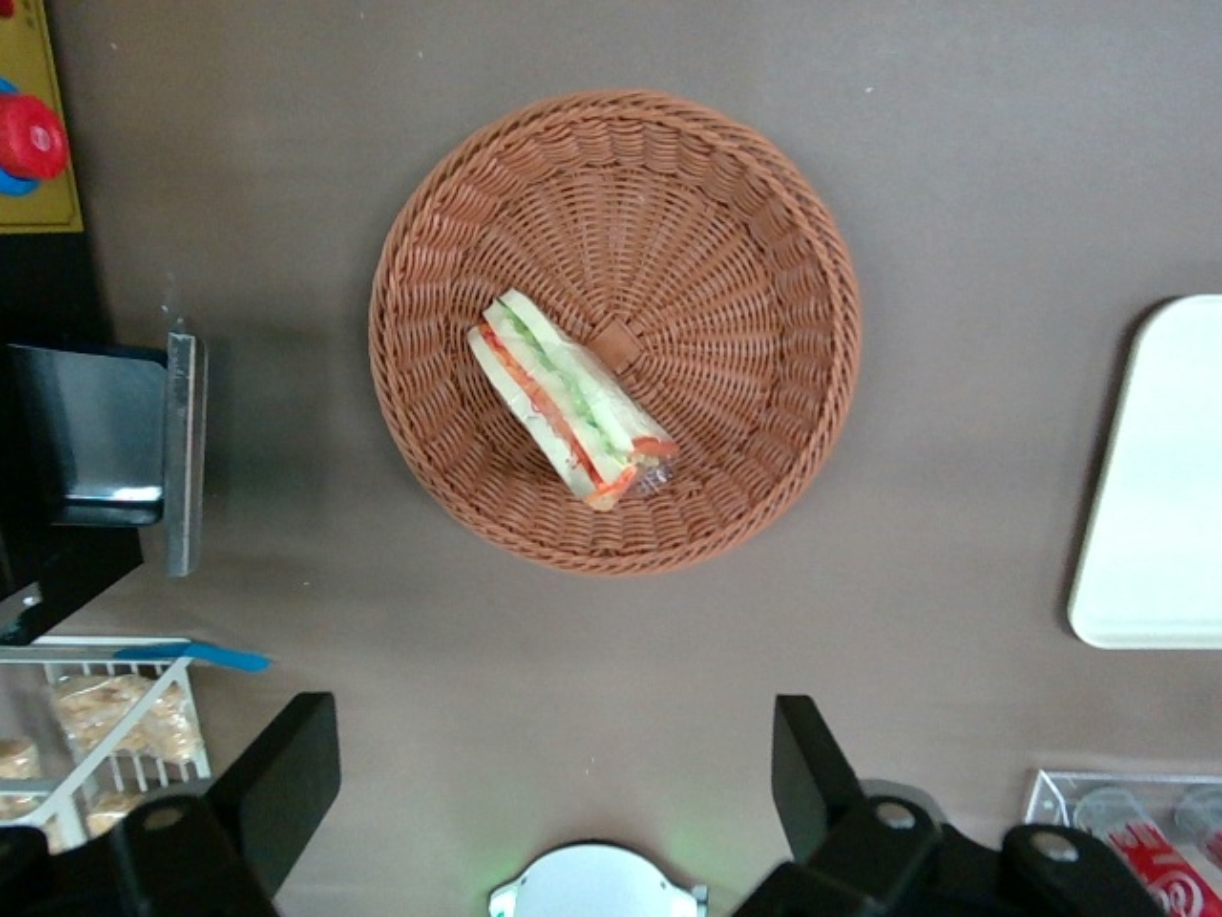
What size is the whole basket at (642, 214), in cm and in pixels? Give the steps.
Real size ≈ 29.0 cm
Edge pixels: (371, 333), (858, 333)
Apparent size = 858 − 371 = 487 px
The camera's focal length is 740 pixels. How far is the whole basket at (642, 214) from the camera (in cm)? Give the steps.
Depth = focal length × real size ÷ apparent size = 740 × 29.0 ÷ 487 = 44.1 cm
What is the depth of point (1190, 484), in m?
0.521
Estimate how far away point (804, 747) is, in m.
0.124
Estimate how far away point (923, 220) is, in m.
0.466
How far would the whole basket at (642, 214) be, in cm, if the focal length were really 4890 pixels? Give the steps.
Depth = focal length × real size ÷ apparent size = 4890 × 29.0 ÷ 487 = 291.2 cm
